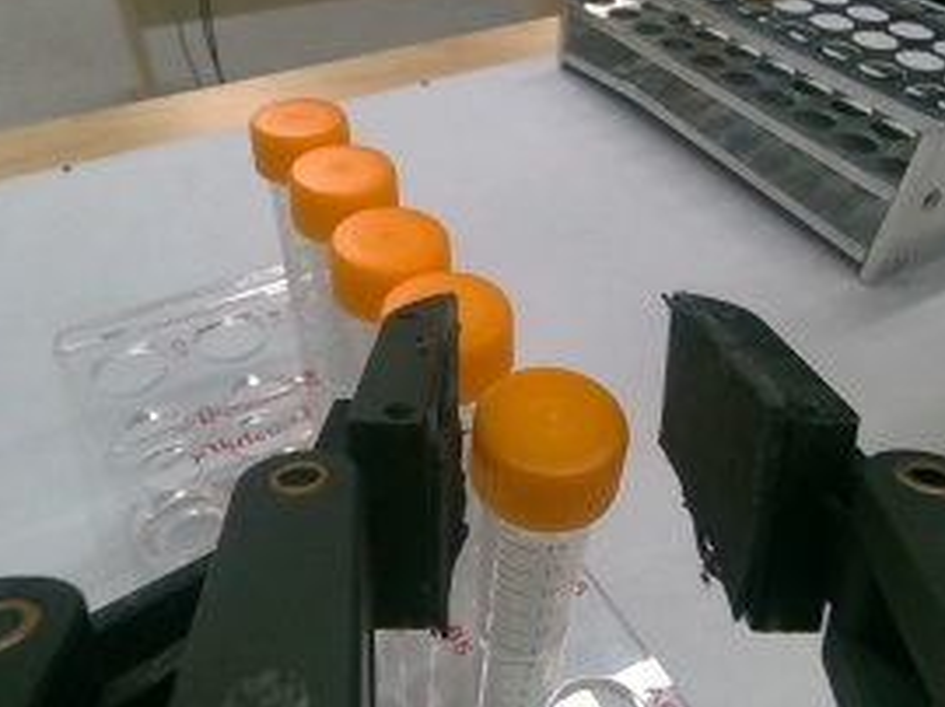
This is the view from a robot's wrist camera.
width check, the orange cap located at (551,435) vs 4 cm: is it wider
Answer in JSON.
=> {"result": false}
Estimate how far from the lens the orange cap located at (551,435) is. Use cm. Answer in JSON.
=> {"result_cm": 9.6}
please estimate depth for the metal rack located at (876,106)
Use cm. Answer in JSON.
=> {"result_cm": 28.8}
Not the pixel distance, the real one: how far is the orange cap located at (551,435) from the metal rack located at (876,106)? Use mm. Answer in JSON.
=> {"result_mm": 259}
